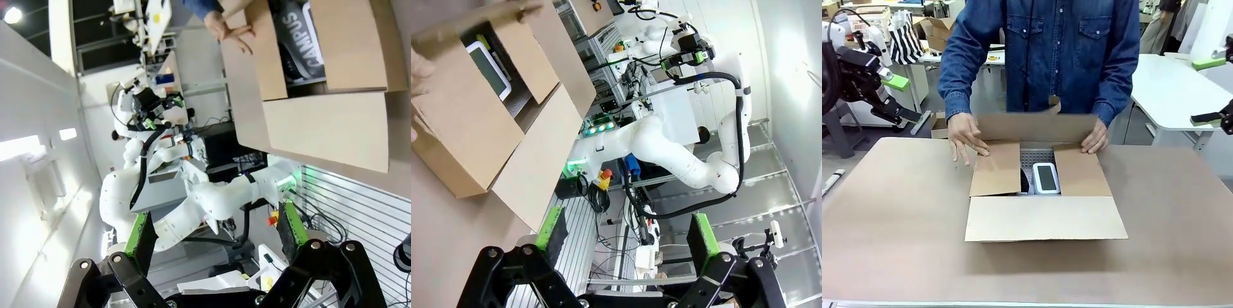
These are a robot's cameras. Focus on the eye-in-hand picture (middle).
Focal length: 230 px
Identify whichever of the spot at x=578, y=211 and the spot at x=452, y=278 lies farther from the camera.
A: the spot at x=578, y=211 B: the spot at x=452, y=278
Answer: A: the spot at x=578, y=211
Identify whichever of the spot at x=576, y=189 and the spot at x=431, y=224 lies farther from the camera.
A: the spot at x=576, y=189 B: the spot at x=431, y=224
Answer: A: the spot at x=576, y=189
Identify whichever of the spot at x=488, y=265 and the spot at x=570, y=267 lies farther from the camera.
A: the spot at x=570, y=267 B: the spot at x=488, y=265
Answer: A: the spot at x=570, y=267
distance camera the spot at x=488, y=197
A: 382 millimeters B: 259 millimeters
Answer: A: 382 millimeters
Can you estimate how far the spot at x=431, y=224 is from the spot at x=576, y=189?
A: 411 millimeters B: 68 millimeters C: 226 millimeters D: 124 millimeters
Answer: A: 411 millimeters
